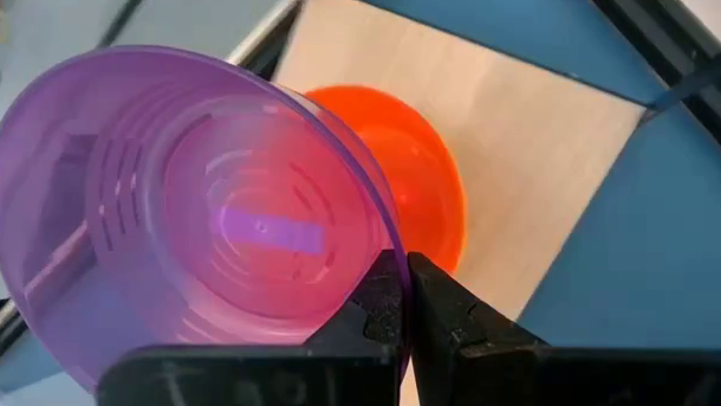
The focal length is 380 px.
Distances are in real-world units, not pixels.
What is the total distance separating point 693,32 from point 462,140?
124mm

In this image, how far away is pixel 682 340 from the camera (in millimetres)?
202

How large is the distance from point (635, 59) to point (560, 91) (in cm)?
6.6

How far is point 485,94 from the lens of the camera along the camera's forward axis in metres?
0.203

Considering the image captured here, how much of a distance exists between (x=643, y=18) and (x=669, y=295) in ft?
0.491

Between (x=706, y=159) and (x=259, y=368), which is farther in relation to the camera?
(x=706, y=159)

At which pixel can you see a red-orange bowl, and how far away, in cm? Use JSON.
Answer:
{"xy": [416, 188], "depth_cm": 19.6}

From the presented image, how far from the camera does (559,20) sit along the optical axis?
22.8 centimetres

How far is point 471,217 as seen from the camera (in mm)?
205

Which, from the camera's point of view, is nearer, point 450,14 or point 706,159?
point 706,159

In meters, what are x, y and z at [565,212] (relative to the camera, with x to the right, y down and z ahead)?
(0.101, 0.005, 0.185)

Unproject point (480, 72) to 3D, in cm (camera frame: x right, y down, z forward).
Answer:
(6.5, -7.0, 20.4)

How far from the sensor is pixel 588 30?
0.726 ft

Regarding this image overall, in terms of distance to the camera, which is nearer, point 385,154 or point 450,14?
point 385,154

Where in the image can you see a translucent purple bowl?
(187, 212)

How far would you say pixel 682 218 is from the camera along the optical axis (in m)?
0.203

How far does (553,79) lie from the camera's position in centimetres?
18.9

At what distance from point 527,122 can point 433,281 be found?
143 millimetres

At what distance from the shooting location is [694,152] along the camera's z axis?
0.659 ft
